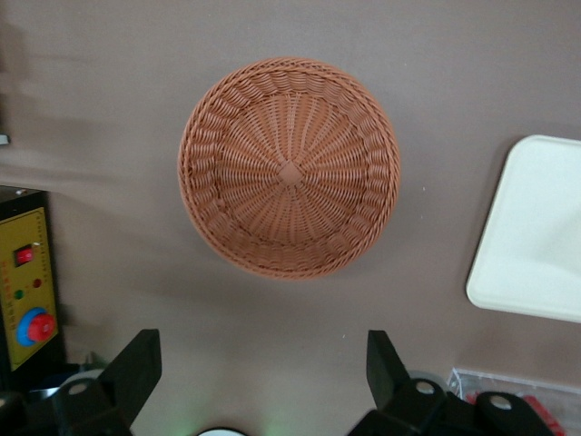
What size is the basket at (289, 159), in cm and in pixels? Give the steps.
Actual size ≈ 28.9 cm
Opposite edges: (288, 57), (288, 278)
Size in pixels = 278 − 57 = 221 px
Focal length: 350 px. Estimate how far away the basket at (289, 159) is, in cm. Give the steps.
Distance from the camera = focal length × actual size / size in pixels = 350 × 28.9 / 221 = 45.8 cm
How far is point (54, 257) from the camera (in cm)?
58.3
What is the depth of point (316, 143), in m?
0.49
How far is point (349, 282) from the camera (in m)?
0.56
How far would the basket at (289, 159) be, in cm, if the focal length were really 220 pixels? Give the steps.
Distance from the camera = focal length × actual size / size in pixels = 220 × 28.9 / 221 = 28.8 cm
